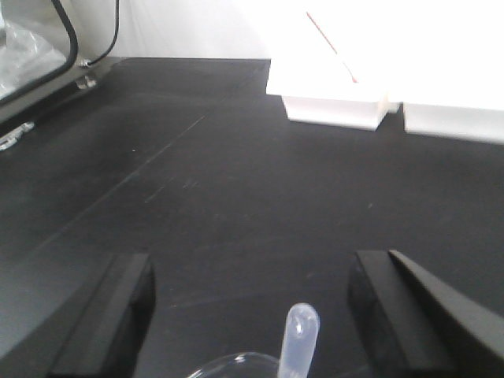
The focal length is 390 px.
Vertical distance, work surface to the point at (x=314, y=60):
2.6 inches
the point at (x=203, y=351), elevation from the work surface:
0.0 inches
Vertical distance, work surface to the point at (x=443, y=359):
7.6 inches
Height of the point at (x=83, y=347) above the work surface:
8.2 inches
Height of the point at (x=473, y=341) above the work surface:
7.9 inches
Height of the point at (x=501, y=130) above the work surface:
0.8 inches
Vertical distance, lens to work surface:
10.6 inches
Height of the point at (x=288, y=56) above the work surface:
3.5 inches
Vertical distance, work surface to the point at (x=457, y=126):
0.8 inches
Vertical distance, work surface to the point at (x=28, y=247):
0.0 inches
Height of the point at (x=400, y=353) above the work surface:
7.6 inches
